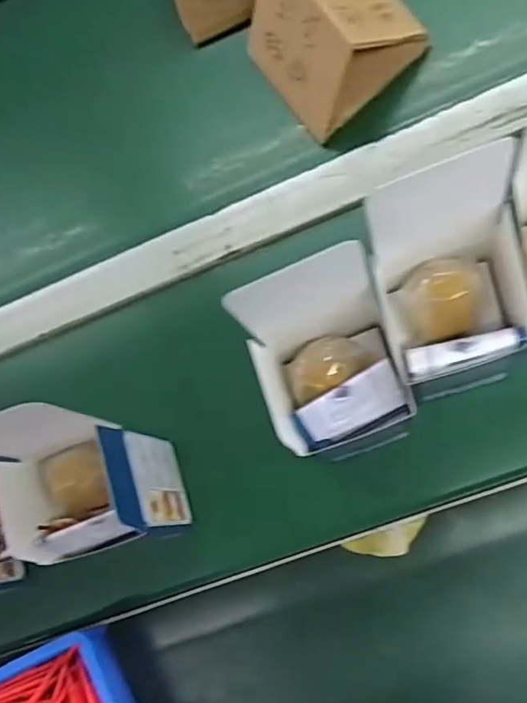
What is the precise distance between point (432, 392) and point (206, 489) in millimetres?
594

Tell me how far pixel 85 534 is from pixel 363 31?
16.54 inches

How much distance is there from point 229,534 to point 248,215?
62.4cm

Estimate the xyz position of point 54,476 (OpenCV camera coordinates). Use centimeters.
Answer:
(-14.7, 9.4, 43.7)

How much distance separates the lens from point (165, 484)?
48.7cm

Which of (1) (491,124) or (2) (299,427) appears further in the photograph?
(1) (491,124)

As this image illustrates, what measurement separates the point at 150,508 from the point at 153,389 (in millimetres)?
449

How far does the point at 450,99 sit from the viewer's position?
0.547 metres

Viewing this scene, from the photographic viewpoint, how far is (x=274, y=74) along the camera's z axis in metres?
0.565

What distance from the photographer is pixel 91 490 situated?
1.490 ft

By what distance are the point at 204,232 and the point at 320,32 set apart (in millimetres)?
168

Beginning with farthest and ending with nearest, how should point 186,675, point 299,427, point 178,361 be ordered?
1. point 178,361
2. point 186,675
3. point 299,427

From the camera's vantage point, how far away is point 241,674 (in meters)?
0.469

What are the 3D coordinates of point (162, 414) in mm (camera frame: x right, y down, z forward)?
(-145, 103, 907)

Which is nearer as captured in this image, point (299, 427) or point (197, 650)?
point (299, 427)

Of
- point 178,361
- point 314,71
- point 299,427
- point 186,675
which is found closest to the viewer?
point 299,427

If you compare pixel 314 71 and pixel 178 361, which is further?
pixel 178 361

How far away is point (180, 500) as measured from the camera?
1.617ft

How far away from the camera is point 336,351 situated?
411 millimetres

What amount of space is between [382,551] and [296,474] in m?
0.584

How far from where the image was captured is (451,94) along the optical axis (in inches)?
21.53

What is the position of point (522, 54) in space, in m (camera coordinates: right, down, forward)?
(0.210, -0.224, 0.530)

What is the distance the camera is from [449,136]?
519mm
